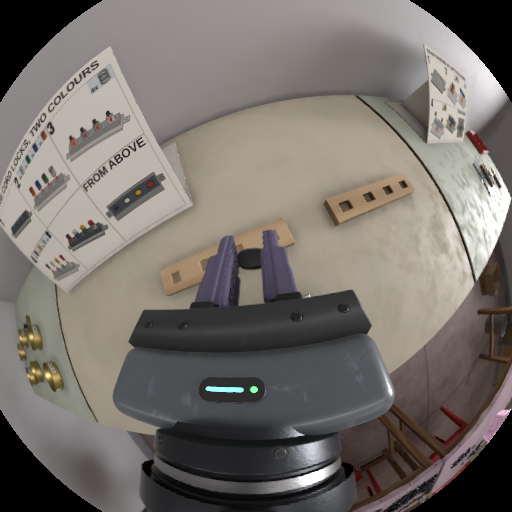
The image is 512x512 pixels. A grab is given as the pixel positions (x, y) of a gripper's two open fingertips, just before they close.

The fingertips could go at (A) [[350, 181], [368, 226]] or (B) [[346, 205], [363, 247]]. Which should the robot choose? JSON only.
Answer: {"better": "A", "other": "finger_hits_object"}

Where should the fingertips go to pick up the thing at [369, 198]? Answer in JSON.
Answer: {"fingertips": [[366, 181], [385, 212]]}

